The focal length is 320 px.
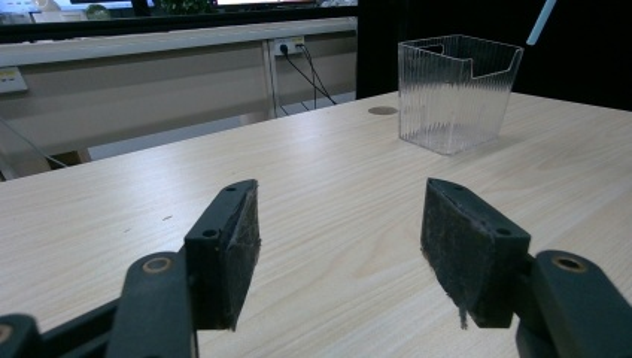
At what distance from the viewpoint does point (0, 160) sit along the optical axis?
1157 millimetres

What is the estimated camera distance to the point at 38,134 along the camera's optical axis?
3.944 ft

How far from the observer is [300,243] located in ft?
0.80

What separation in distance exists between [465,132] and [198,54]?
1315 mm

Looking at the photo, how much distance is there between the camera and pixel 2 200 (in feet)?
1.07

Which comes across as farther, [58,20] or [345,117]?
[58,20]

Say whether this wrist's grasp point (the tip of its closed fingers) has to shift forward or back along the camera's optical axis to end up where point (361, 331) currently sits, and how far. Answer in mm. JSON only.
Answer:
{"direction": "forward", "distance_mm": 62}

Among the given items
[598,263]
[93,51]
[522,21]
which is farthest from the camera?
[93,51]

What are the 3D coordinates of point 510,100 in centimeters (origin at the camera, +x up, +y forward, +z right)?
(13.2, 54.0, 32.6)

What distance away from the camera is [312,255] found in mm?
231

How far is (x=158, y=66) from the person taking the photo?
1321 millimetres

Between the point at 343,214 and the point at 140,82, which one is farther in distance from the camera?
the point at 140,82

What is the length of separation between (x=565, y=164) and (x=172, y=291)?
394 mm

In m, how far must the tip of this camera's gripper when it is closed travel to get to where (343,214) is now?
0.16

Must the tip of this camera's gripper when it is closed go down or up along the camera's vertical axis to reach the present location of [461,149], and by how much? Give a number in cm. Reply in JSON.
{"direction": "up", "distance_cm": 4.1}

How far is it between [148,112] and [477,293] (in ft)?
5.02

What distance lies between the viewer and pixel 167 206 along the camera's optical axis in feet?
0.98

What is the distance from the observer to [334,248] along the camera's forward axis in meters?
0.24

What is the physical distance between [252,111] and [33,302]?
148.1 cm

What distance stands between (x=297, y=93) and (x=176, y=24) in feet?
2.71

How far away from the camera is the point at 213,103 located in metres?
1.50

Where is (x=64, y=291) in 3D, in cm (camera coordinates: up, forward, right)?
(-7.4, 21.1, -16.6)

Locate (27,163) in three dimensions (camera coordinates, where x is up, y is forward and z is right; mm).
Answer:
(61, 1219, -1096)

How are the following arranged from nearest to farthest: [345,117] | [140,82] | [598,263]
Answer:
[598,263] → [345,117] → [140,82]

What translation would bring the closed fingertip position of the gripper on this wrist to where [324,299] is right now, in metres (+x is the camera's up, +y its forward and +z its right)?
(-0.065, 0.083, -0.005)

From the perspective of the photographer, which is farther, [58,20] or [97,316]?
[58,20]

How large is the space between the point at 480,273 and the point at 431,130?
31.9 centimetres
